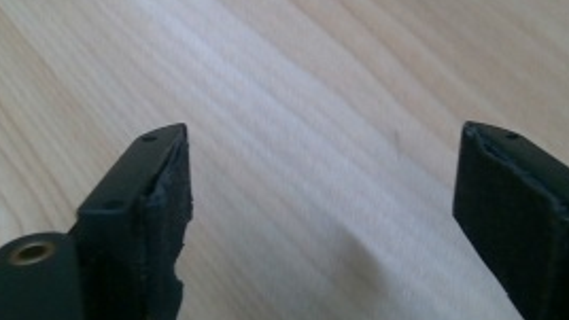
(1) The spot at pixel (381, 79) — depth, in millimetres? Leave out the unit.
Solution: 152
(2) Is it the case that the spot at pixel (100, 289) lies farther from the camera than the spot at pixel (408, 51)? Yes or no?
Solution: No
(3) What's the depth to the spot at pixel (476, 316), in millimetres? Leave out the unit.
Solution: 127
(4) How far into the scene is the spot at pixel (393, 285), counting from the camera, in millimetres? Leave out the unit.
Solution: 127
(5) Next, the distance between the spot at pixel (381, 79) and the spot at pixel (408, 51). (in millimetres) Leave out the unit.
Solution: 17
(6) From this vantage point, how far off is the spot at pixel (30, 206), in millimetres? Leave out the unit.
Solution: 120
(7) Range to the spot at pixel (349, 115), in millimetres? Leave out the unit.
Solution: 145
